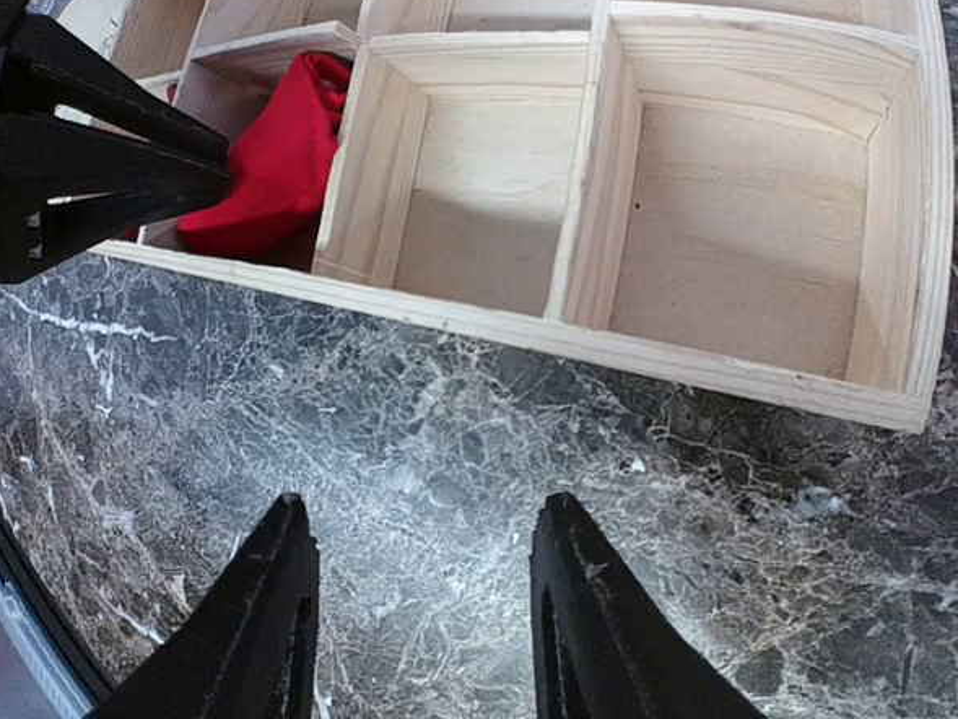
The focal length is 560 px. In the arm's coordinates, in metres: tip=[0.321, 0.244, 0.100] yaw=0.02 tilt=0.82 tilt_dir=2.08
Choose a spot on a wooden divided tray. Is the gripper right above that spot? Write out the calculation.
Wooden divided tray: at (649, 156)
Spot straight below the gripper: (565, 457)
Gap right in the picture ~ 0.030 m
Gap up in the picture ~ 0.087 m
Picture right, in the arm's axes = (cos(yaw), sin(yaw)) = (cos(0.02), sin(0.02)) = (1.000, 0.020)
Picture up, in the arm's axes = (-sin(yaw), cos(yaw)) = (-0.020, 1.000)
Move = gap right * picture right + gap up * picture up = 0.030 * (1.000, 0.020) + 0.087 * (-0.020, 1.000) = (0.028, 0.088) m
Target = tip + move = (0.321, 0.244) + (0.028, 0.088) = (0.349, 0.332) m
Distance to move = sqrt(0.028**2 + 0.088**2) = 0.092 m
Lined up (within 0.02 m)? 0.092 >= 0.02, so no
